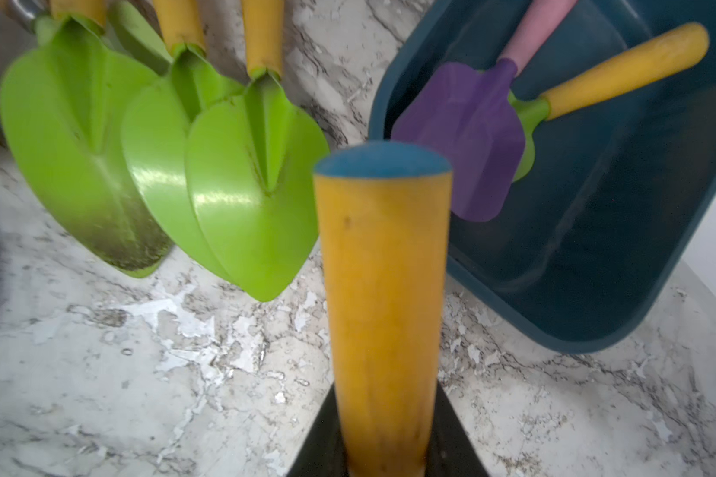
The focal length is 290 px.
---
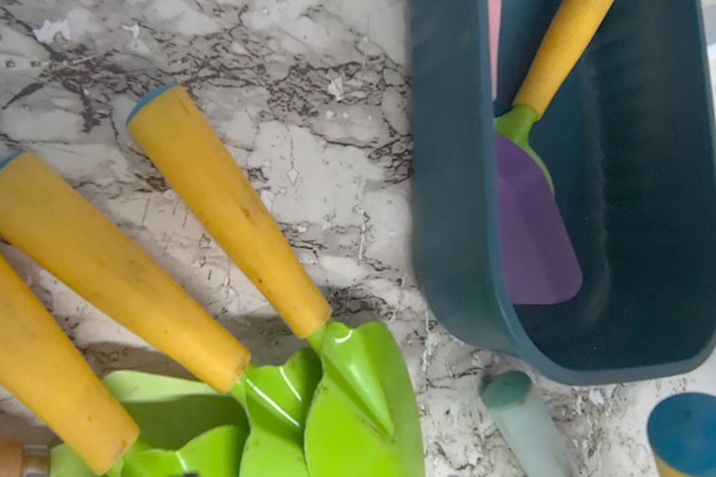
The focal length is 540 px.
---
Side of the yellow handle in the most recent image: left.
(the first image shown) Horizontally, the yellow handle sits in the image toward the right.
